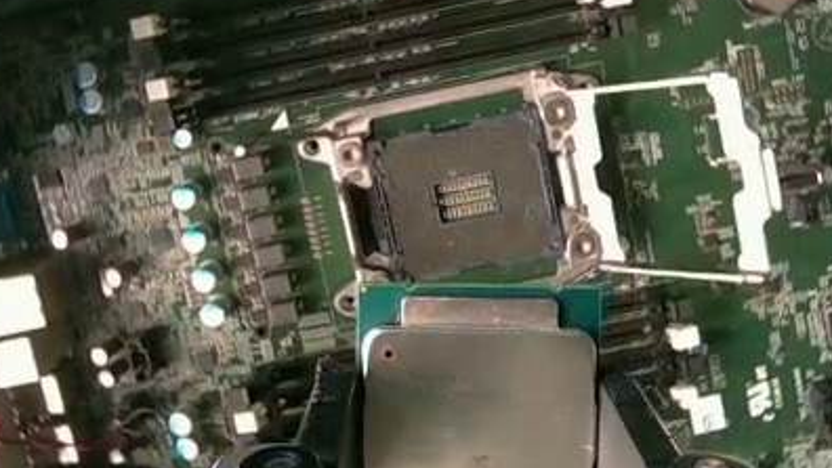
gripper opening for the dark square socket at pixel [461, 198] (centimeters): 6.1
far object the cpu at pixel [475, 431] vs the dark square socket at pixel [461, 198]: dark square socket
